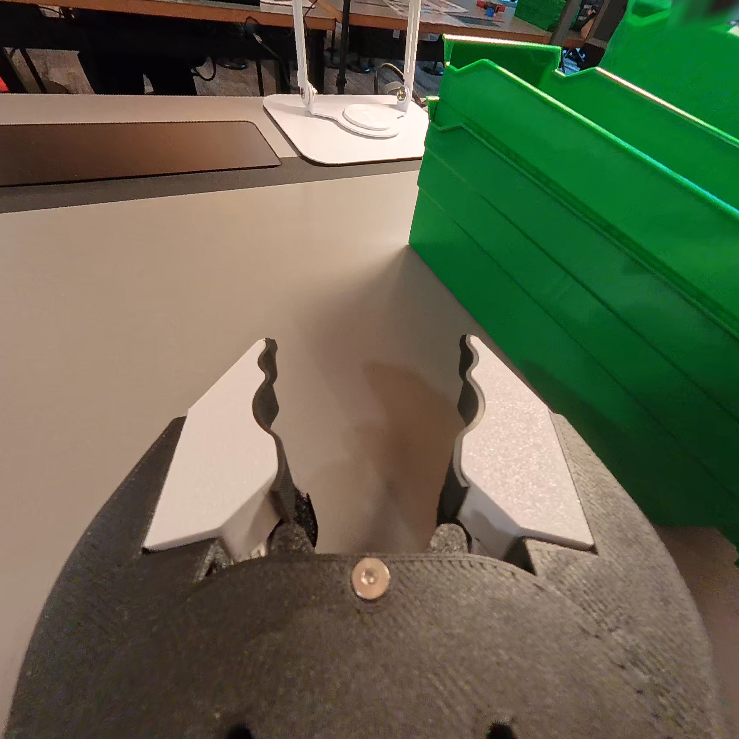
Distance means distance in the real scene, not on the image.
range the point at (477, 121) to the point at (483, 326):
12.5 cm
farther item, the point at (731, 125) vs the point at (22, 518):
the point at (731, 125)
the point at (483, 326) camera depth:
23.3 cm
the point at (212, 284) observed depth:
21.6 cm
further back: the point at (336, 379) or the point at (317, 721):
the point at (336, 379)
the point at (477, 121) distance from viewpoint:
17.4 cm
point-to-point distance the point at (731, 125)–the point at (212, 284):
34.9 cm
